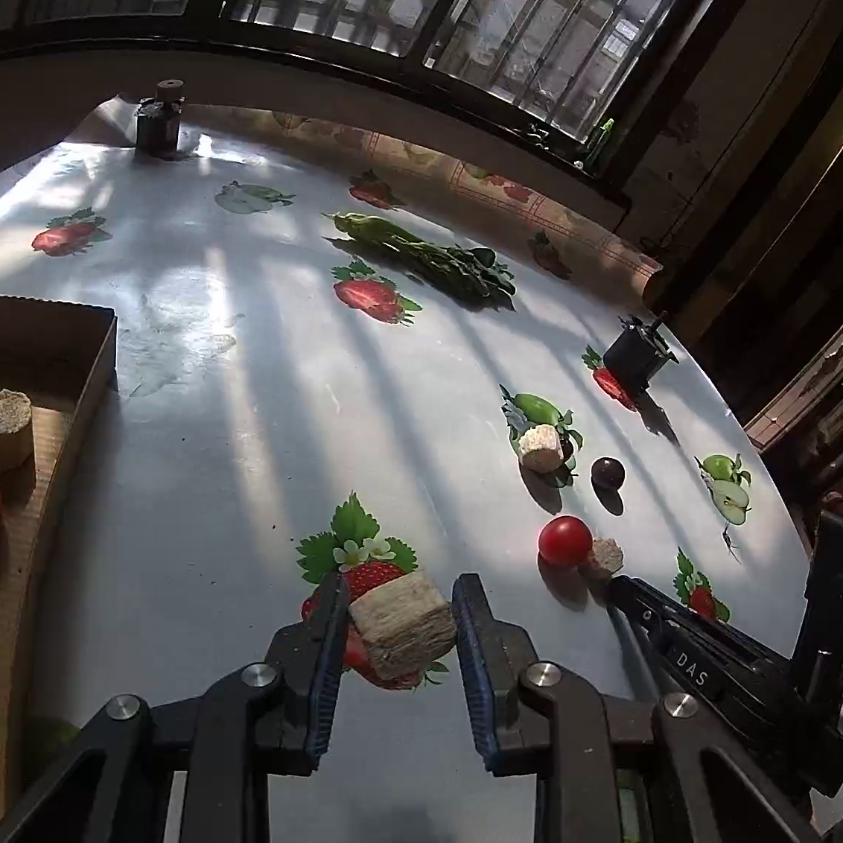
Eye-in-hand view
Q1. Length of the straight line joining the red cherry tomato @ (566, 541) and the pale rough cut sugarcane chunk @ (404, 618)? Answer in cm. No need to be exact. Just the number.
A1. 16

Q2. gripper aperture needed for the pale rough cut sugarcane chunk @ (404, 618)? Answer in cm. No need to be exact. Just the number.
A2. 2

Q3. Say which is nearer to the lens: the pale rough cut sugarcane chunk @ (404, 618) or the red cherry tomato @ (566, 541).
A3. pale rough cut sugarcane chunk

